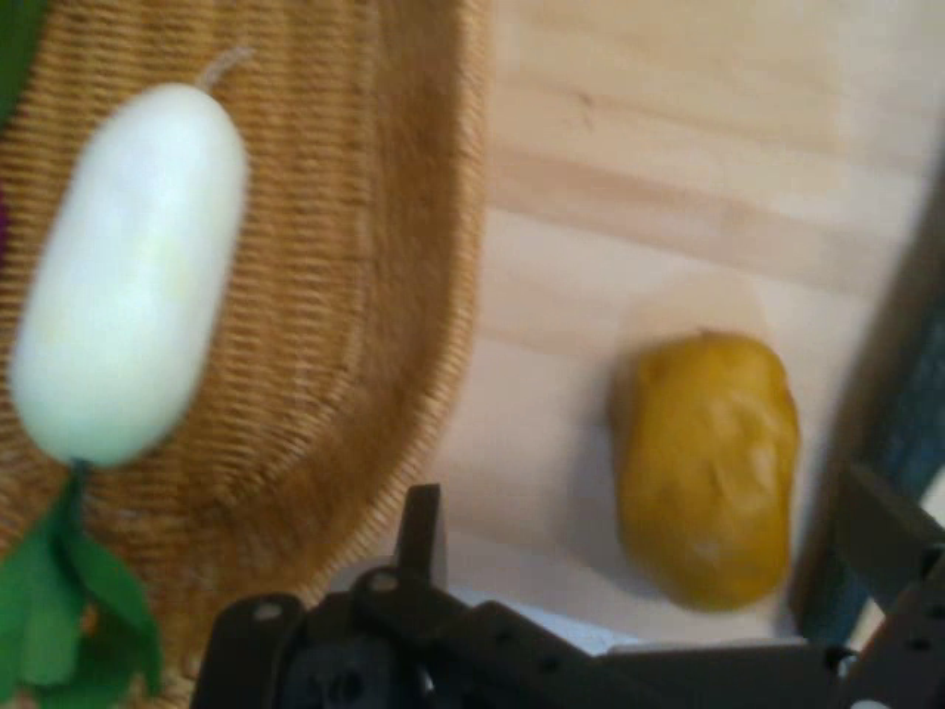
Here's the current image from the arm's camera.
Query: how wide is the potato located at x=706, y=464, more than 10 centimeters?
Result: no
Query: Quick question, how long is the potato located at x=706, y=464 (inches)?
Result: Judging from the image, the potato located at x=706, y=464 is about 3.5 inches long.
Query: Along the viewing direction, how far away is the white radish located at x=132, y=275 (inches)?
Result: The range from the camera to the white radish located at x=132, y=275 is 10.8 inches.
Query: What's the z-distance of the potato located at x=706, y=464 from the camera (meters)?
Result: From the lens, the potato located at x=706, y=464 is about 0.274 meters away.
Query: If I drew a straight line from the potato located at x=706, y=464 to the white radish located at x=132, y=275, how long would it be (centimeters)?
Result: The estimated distance from the white radish located at x=132, y=275 to the potato located at x=706, y=464 is 18.4 centimeters.
